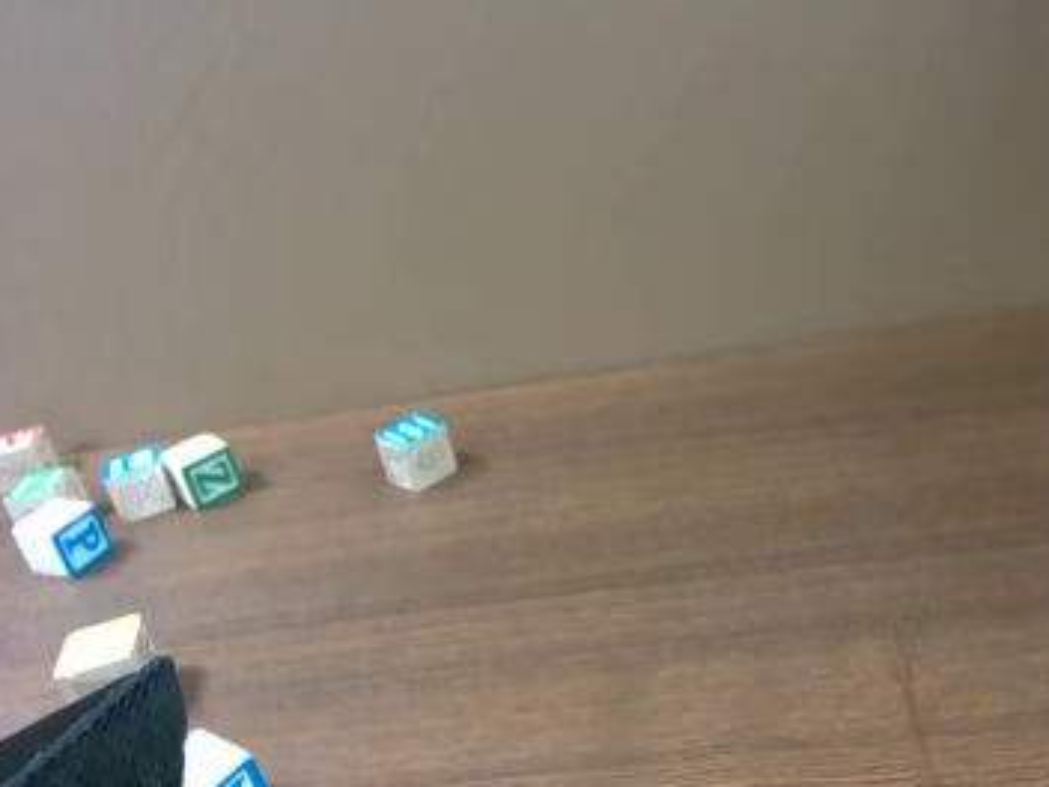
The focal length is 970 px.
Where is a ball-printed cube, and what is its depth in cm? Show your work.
Position in the image: (67, 544)
Edges: (47, 504), (82, 574)
Size in the image = sqrt((82 - 47)^2 + (574 - 504)^2) = 78 px
Physical size ≈ 4.2 cm
Distance from the camera = focal length * physical size / size in the image = 970 * 4.2 / 78 = 52.2 cm
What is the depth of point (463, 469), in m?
0.54
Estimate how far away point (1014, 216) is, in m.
0.60
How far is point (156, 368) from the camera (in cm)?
63.4
